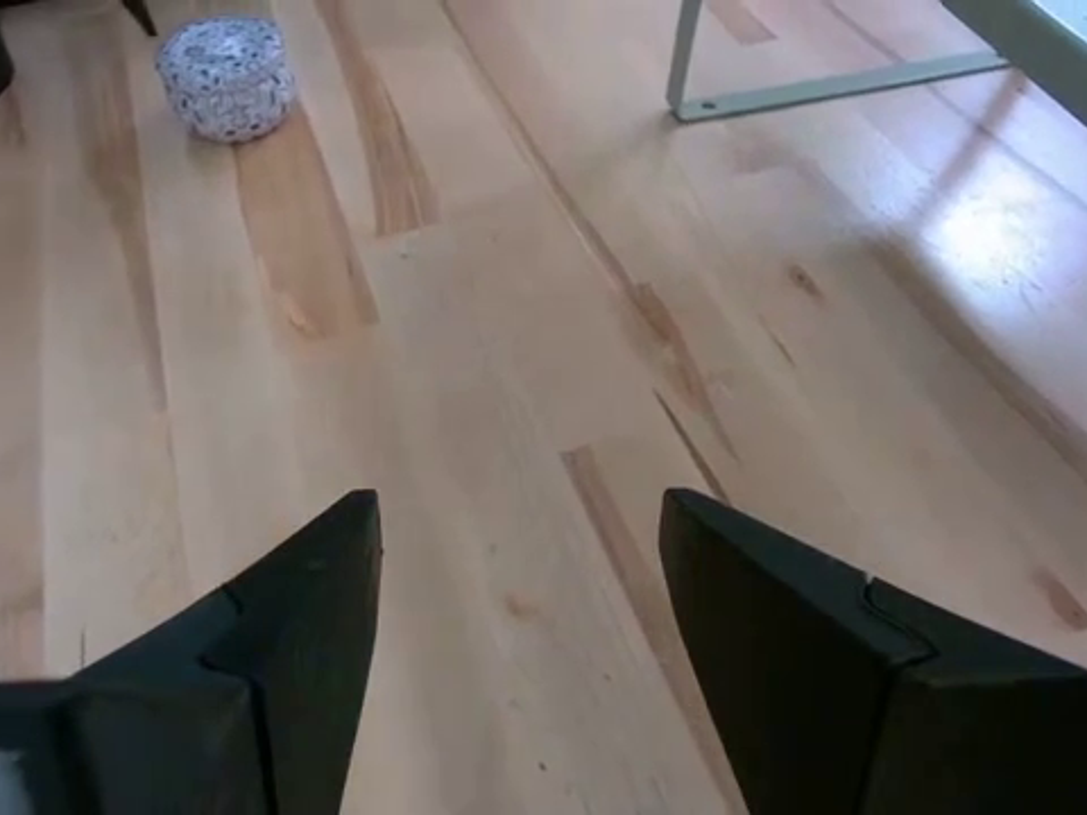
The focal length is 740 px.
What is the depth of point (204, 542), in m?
0.245
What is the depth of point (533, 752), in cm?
20.6
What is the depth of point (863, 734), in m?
0.064
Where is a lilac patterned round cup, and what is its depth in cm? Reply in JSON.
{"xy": [223, 66], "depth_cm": 33.9}
